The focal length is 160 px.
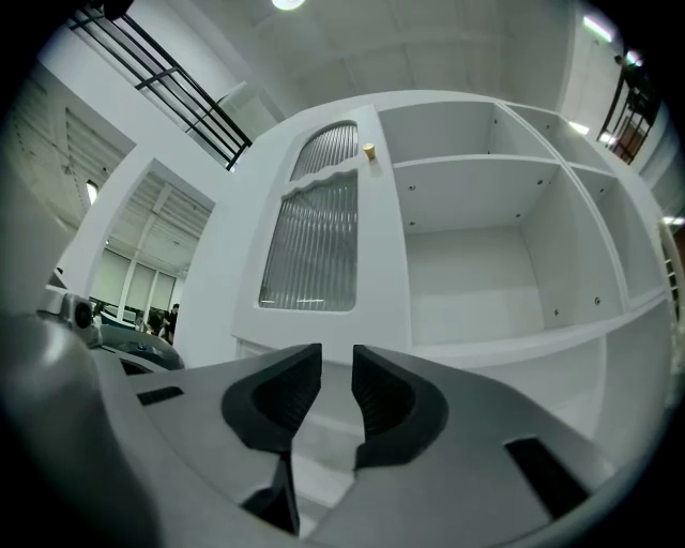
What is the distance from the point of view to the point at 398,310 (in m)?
0.163

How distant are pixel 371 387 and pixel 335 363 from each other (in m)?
0.104

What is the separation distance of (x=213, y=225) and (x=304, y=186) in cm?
134.9

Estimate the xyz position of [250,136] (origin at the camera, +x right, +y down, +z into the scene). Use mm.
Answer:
(-2217, -3329, 3147)

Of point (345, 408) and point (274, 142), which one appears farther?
point (274, 142)

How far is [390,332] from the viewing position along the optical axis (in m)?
0.159

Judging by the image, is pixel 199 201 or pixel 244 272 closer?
pixel 244 272

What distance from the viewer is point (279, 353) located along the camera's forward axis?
0.270ft

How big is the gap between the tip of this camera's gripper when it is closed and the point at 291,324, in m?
0.123

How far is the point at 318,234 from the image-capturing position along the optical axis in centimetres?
25.6

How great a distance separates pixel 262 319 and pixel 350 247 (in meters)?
0.176

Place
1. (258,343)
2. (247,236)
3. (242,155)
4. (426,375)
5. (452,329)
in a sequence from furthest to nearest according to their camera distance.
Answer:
(242,155), (247,236), (452,329), (258,343), (426,375)

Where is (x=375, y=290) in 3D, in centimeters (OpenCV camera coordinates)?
(4.1, 2.6, 18.0)

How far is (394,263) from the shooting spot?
0.181 meters

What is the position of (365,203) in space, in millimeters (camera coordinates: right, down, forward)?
(39, -93, 226)

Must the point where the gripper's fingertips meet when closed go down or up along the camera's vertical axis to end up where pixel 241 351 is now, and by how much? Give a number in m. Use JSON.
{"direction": "down", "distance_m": 0.101}

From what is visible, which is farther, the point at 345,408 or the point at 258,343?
the point at 345,408

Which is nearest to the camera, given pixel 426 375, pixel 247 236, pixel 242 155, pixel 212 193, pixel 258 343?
pixel 426 375

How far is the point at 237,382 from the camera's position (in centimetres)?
4.7

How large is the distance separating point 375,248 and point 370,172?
142mm

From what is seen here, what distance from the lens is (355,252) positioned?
212 millimetres

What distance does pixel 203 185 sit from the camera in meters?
1.232

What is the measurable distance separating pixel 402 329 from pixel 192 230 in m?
3.281

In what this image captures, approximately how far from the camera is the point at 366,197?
0.752 feet

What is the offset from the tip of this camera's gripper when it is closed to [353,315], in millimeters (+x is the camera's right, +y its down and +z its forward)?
(24, 2, 75)

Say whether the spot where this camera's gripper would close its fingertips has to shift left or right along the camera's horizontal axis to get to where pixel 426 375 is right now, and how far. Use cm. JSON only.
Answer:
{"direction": "right", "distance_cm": 4.7}

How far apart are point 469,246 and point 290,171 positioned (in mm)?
519
